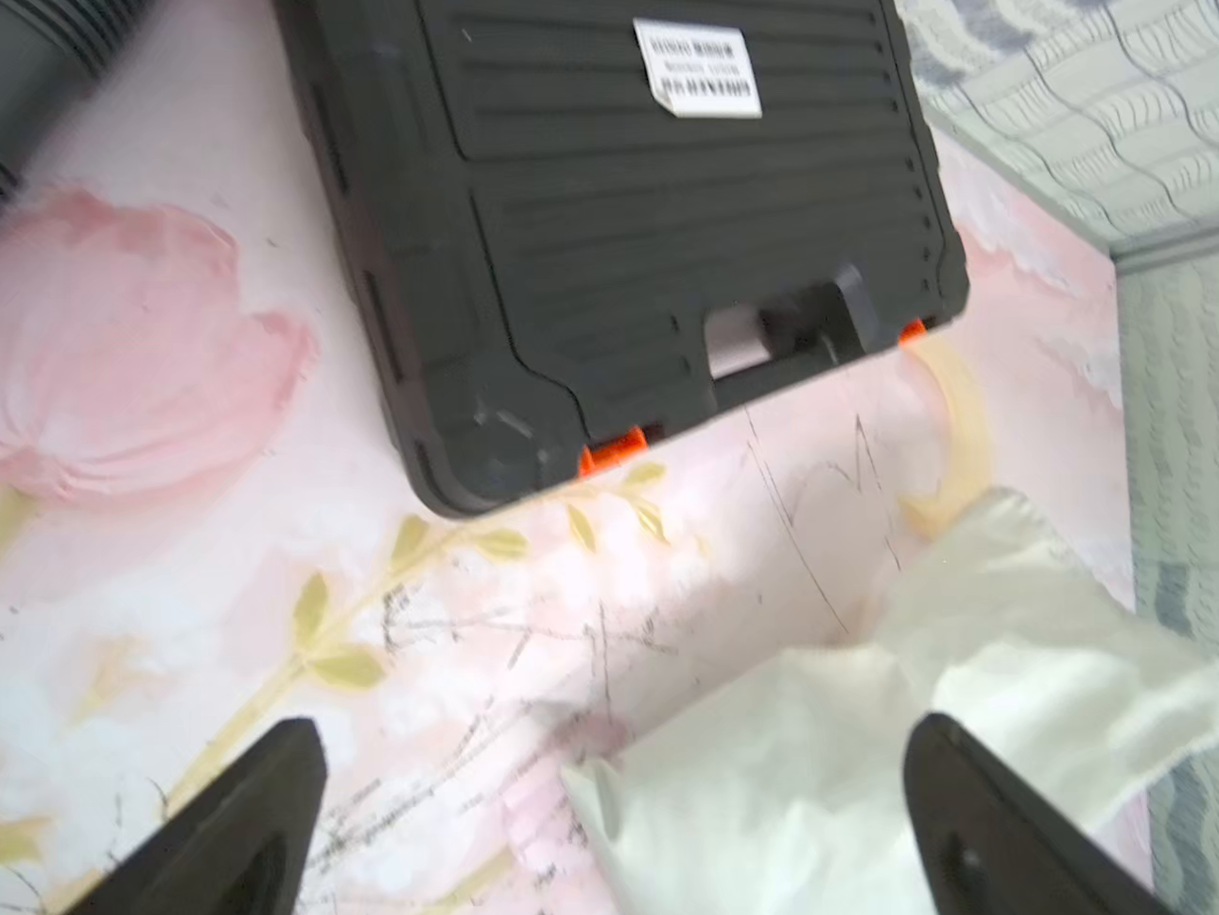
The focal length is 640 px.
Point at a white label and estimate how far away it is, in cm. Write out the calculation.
Pixel: (697, 61)
Endpoints: (696, 25), (696, 116)
Size in pixels = 116 - 25 = 91 px
True size ~ 4.5 cm
Distance from the camera = focal length * true size / size in pixels = 640 * 4.5 / 91 = 31.6 cm
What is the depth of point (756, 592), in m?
0.38
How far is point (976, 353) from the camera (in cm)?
55.3
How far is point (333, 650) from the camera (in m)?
0.26
